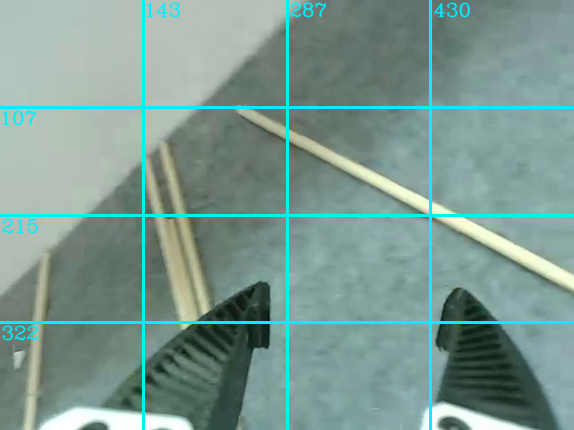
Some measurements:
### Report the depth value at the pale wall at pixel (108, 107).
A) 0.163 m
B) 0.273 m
B)

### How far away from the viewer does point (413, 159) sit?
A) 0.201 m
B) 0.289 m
A)

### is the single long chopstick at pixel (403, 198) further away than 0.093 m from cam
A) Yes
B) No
A)

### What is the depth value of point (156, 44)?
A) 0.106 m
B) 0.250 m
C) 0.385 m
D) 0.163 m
B)

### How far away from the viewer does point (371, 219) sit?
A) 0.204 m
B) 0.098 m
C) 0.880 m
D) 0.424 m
A)

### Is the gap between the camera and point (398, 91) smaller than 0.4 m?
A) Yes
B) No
A)

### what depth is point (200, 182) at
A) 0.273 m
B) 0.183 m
A)

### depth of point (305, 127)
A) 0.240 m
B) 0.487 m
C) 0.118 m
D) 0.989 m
A)

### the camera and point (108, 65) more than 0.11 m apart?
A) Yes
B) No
A)

